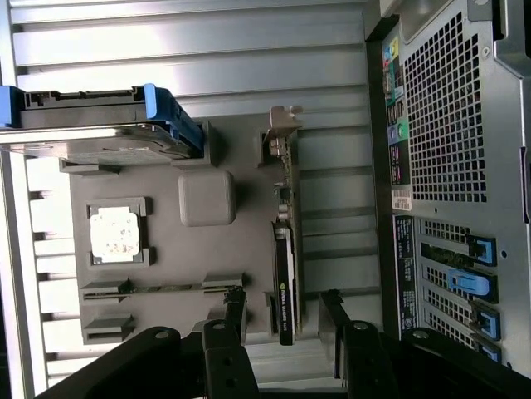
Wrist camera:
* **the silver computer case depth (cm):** 18.6
